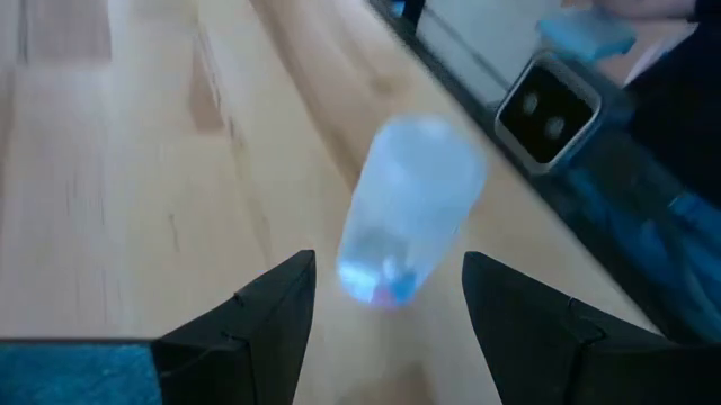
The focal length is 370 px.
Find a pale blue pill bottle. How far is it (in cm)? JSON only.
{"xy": [408, 208], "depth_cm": 9.9}
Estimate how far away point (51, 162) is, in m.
0.15
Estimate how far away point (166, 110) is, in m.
0.18
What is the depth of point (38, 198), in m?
0.14
